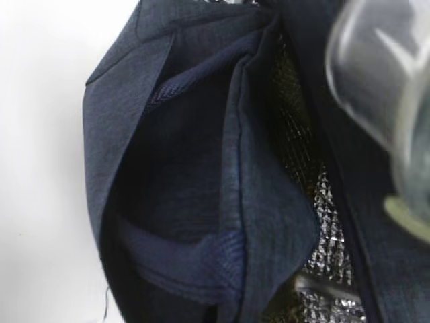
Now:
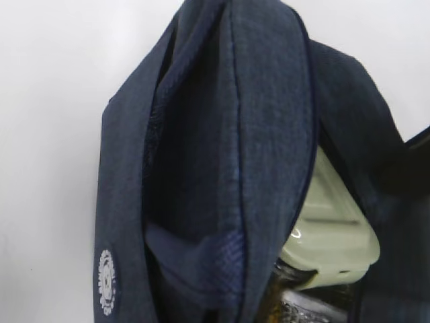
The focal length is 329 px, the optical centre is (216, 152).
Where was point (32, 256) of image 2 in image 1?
[42, 226]
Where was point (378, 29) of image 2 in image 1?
out of view
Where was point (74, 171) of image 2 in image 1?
[71, 137]
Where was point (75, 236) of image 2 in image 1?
[82, 203]
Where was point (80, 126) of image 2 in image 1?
[69, 88]
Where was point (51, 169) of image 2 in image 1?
[46, 136]
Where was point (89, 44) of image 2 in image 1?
out of view
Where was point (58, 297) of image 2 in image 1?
[74, 264]
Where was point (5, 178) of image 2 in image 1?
[1, 151]
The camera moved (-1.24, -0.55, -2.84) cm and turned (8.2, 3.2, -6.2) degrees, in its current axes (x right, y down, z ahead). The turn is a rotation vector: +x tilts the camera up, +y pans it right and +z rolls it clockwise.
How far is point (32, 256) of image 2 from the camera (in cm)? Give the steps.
Same point in image 1: (42, 226)
Lens distortion: small
Without the rotation = (42, 226) rotated by (-8.2, -3.2, 6.2) degrees = (0, 259)
Shift in x = 0 - 32 = -32 px
Pixels from centre = 0 - 216 = -216 px
Depth = (focal length * move right - pixels from centre * move ahead) / shift = (329 * (-1.24) - (-216) * (-2.84)) / (-32) = (-407.96 - 613.44) / (-32) = -1021.4 / (-32) = 31.9 cm
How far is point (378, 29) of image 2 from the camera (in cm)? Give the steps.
Same point in image 1: out of view, so can't triangulate
Depth by eye: about 41.6 cm
